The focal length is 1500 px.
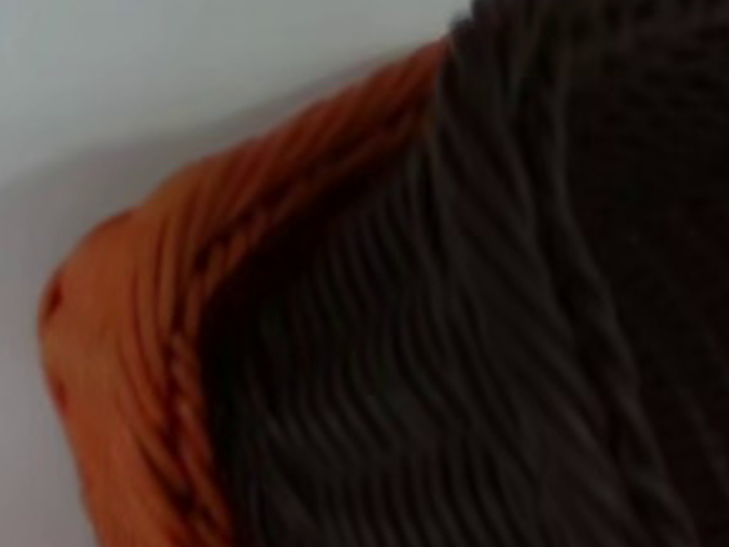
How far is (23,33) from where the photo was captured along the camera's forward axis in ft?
1.049

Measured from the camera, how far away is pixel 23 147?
325 millimetres

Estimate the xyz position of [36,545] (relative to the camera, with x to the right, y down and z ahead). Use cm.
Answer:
(-7.3, 6.0, 34.6)

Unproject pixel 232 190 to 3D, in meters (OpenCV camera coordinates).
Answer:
(-0.024, -0.015, 0.271)

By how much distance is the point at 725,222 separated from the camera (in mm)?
458

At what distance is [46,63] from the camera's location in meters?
0.324

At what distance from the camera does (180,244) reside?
265 millimetres

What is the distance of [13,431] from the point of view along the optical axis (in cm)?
33.7

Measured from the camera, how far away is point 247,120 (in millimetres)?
357

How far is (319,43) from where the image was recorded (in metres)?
0.365

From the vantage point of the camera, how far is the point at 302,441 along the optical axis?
0.285 metres

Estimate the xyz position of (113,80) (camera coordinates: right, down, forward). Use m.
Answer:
(-0.055, -0.043, 0.334)
